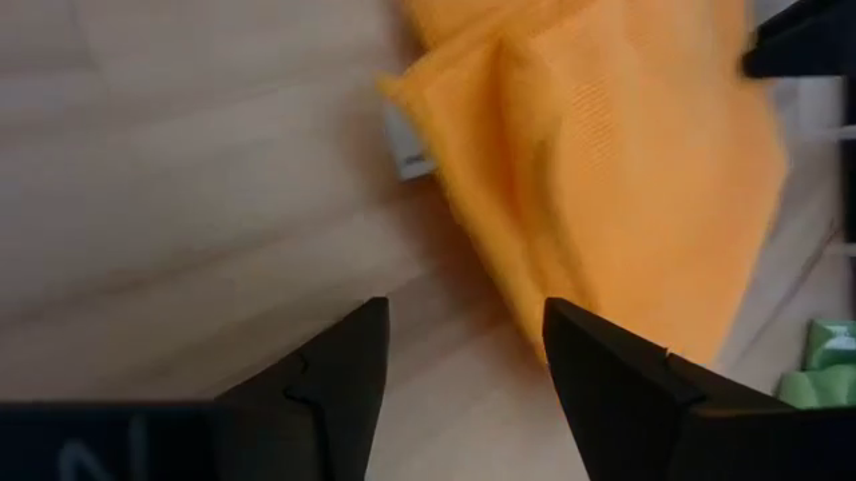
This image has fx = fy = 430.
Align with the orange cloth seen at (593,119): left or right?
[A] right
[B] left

[A] right

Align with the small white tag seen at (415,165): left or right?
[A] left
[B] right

[A] left

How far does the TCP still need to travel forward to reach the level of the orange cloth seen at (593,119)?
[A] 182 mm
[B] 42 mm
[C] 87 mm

[B] 42 mm

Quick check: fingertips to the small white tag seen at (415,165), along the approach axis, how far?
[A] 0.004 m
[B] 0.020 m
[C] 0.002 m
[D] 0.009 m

[B] 0.020 m

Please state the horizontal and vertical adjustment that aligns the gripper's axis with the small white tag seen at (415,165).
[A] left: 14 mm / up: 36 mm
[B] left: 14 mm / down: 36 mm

[A] left: 14 mm / up: 36 mm

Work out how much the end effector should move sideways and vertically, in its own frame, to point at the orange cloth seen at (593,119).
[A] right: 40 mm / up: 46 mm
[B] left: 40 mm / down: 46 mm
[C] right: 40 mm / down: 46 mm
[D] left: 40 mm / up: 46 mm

[A] right: 40 mm / up: 46 mm

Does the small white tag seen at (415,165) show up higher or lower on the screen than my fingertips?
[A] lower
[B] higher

[B] higher

